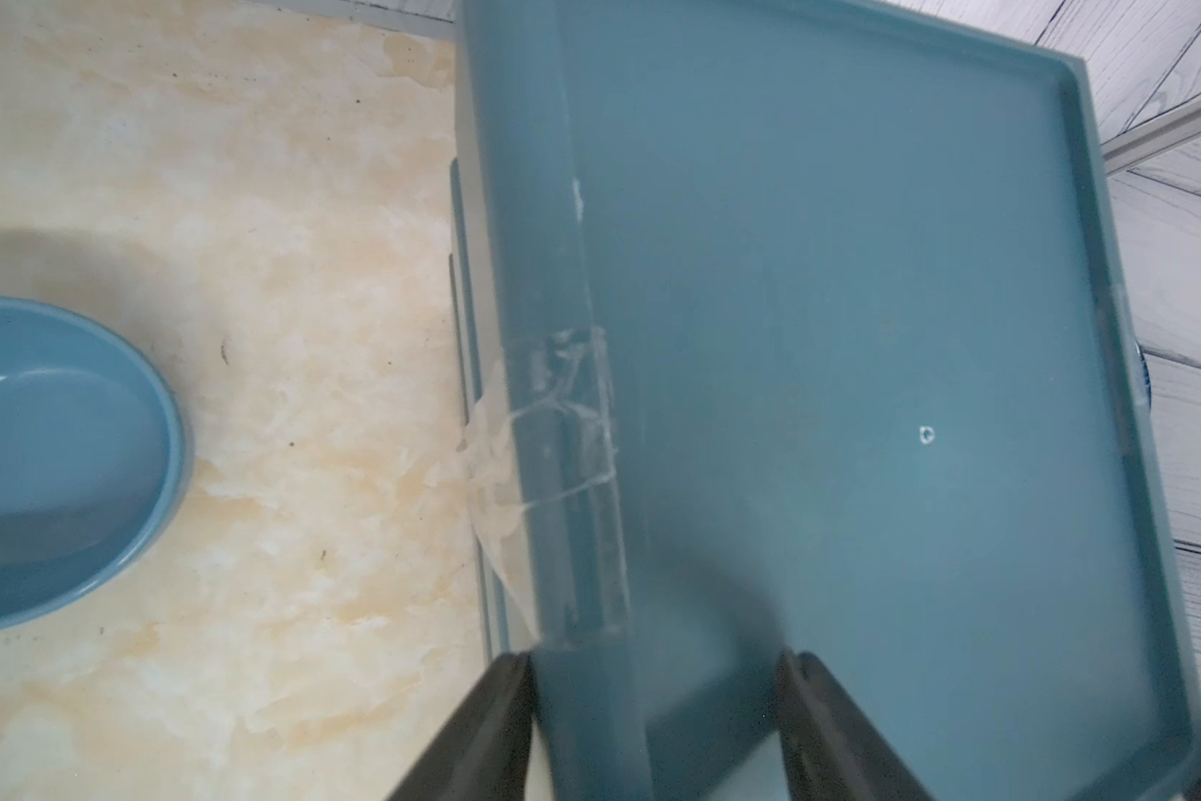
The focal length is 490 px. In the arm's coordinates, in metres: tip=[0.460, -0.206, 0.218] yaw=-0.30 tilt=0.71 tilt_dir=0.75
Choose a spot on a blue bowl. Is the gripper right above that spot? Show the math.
Blue bowl: pixel (56, 431)
Where the gripper would land: (631, 653)
Error right in the image ≈ -0.188 m
Error up in the image ≈ 0.046 m
Image right, in the arm's axes = (cos(yaw), sin(yaw)) = (cos(-0.30), sin(-0.30)) = (0.955, -0.296)
Image up, in the arm's axes = (-sin(yaw), cos(yaw)) = (0.296, 0.955)
Move = error right * image right + error up * image up = -0.188 * (0.955, -0.296) + 0.046 * (0.296, 0.955) = (-0.166, 0.100) m
New position = tip + move = (0.460, -0.206) + (-0.166, 0.100) = (0.294, -0.106) m
Length of the move = sqrt((-0.166)^2 + 0.100^2) = 0.194 m
Lined up (within 0.02 m)? 0.194 >= 0.02, so no
